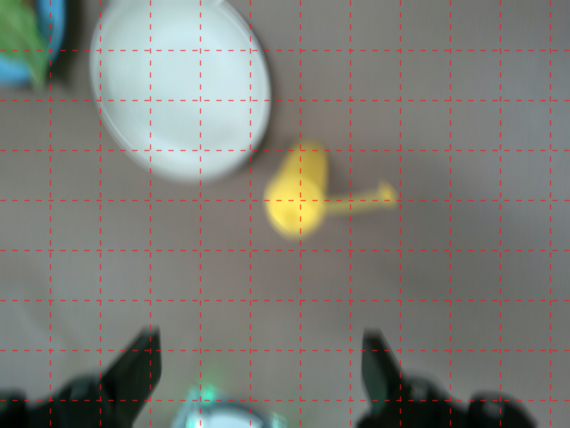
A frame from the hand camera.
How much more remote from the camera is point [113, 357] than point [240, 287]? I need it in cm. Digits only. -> 10.5
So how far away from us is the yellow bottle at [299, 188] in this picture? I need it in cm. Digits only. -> 28.4
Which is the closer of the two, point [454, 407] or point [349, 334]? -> point [454, 407]
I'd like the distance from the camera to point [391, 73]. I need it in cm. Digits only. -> 36.3
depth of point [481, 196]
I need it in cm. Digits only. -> 40.7
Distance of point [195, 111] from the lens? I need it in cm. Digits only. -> 40.2
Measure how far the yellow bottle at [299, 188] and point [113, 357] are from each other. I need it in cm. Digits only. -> 54.2
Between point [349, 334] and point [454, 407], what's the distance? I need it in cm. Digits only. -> 43.9
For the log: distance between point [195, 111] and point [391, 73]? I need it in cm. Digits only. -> 22.3
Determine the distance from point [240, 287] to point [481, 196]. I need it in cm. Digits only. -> 34.4
